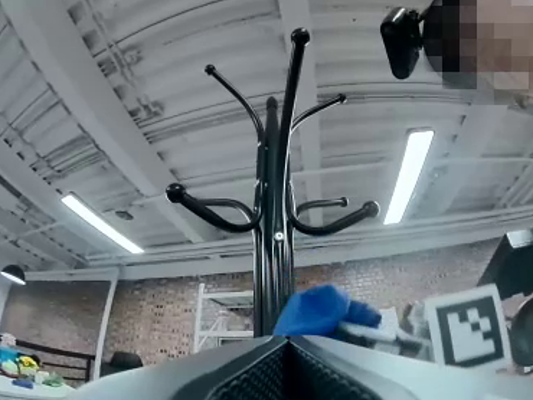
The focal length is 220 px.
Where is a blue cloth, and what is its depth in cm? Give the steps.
Location: (313, 311)
Opposite edges: (284, 310), (375, 310)
Apparent span = 375 - 284 = 91 px
True span: about 9.4 cm
Depth = focal length * true span / apparent span = 220 * 9.4 / 91 = 22.7 cm
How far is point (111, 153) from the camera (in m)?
1.525
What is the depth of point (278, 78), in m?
1.501
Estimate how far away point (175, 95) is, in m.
1.533
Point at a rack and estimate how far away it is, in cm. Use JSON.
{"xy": [274, 216], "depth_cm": 26.6}
